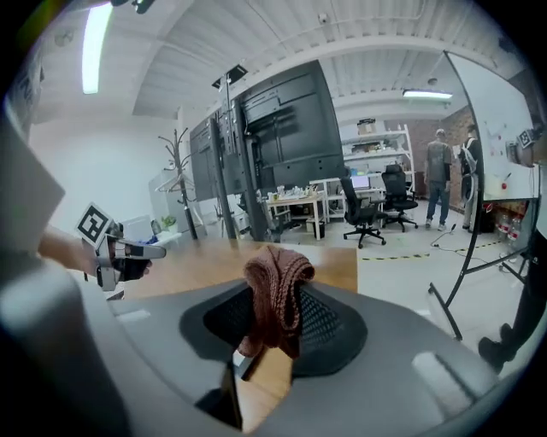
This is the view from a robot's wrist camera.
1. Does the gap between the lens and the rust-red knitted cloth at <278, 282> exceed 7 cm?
yes
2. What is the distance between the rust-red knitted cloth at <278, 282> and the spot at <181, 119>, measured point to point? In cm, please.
312.1 cm
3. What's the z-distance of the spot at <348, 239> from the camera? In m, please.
1.939 m
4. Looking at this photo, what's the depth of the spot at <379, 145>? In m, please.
2.266 m
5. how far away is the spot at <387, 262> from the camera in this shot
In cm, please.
120.1 cm
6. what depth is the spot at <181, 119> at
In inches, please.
70.4 in
